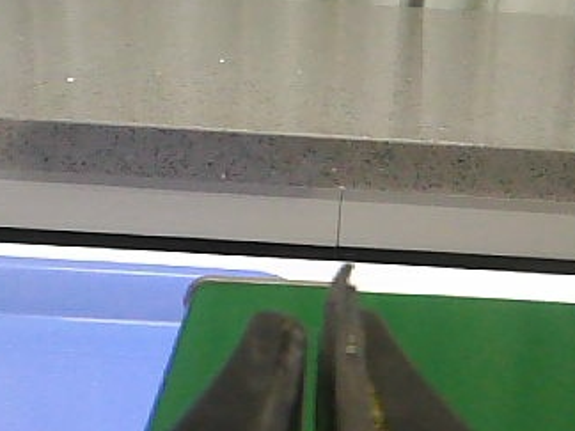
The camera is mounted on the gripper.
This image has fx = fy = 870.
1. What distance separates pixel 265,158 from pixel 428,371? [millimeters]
267 millimeters
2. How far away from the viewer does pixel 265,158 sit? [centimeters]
61.5 centimeters
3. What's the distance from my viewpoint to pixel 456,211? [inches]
24.7 inches
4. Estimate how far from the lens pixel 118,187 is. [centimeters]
63.3 centimeters
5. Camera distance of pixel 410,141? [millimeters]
606 millimeters
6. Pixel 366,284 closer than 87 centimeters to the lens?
yes
